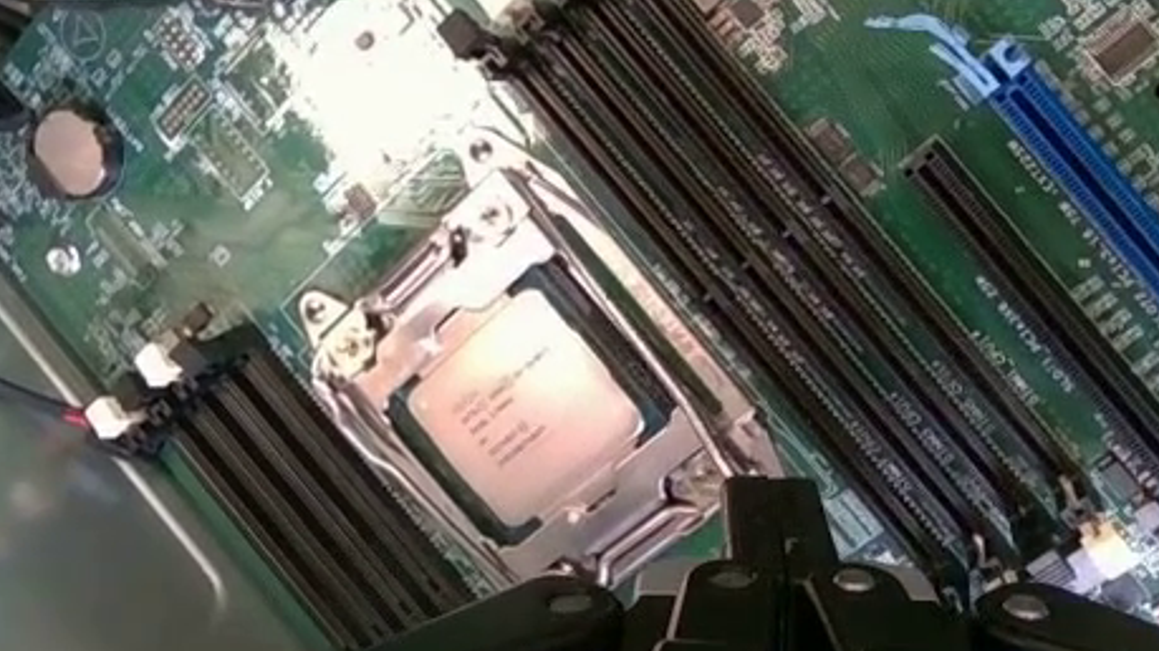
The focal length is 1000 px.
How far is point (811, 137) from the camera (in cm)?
19.0
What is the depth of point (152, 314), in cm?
23.6
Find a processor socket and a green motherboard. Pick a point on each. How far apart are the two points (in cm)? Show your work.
Processor socket: pixel (516, 379), depth ~ 20.7 cm
Green motherboard: pixel (291, 127), depth ~ 21.8 cm
Offset in the image plane ~ 7.5 cm
Depth offset = 21.8 - 20.7 = 1.1 cm
Distance = sqrt(offset in the image plane**2 + depth offset**2) = sqrt(7.5**2 + 1.1**2) = 7.6 cm
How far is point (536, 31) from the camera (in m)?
0.190
